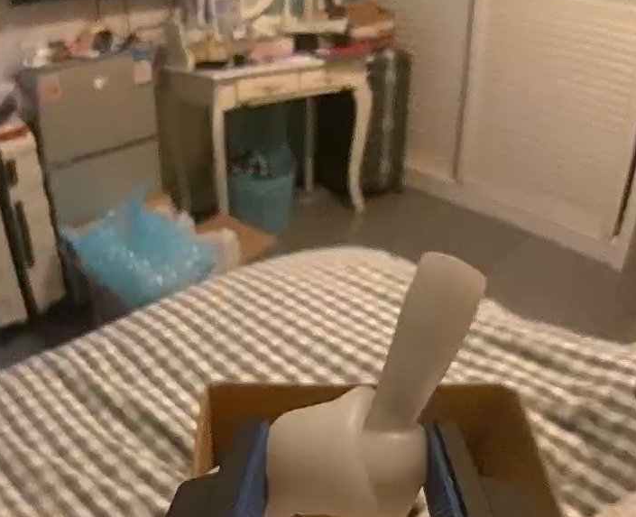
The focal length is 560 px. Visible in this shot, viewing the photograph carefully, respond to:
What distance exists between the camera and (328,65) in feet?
6.781

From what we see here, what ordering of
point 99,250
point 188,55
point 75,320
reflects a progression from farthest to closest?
point 188,55
point 75,320
point 99,250

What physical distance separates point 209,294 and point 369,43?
1855mm

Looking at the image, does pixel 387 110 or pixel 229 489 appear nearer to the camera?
pixel 229 489

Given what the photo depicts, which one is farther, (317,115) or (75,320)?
(317,115)

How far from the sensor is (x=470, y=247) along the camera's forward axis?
219.1 cm

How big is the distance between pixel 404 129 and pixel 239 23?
0.905 metres

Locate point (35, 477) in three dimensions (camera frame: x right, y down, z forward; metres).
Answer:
(-0.221, 0.165, 0.367)

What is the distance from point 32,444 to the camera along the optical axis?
1.308ft

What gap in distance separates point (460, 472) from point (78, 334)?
5.613 ft

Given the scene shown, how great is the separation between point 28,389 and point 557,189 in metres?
2.184

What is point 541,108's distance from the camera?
6.929 feet

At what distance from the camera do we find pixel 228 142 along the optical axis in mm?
2133

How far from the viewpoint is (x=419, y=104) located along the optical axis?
2577 mm

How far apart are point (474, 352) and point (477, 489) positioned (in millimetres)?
455

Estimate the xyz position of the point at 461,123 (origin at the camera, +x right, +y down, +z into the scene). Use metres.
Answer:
(0.649, -0.624, 2.436)

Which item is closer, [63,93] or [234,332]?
[234,332]

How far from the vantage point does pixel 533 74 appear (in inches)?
82.23

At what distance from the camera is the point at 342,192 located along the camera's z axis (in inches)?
100.37

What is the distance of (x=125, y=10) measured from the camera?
1825 mm

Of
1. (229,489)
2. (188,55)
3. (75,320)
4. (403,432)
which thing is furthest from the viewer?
(188,55)

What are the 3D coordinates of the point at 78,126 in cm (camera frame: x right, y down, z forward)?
(-72.6, -40.4, 154.4)

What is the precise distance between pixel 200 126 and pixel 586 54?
58.68 inches
